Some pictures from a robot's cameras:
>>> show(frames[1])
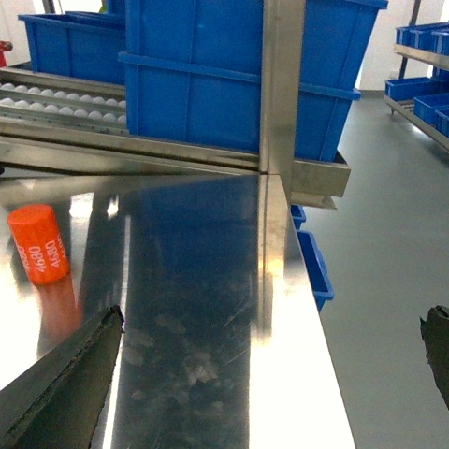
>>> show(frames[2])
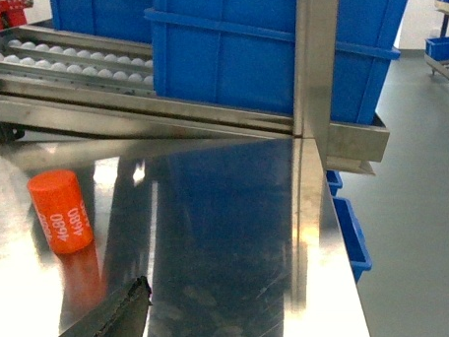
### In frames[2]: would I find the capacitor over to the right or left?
left

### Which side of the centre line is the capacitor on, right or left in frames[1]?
left

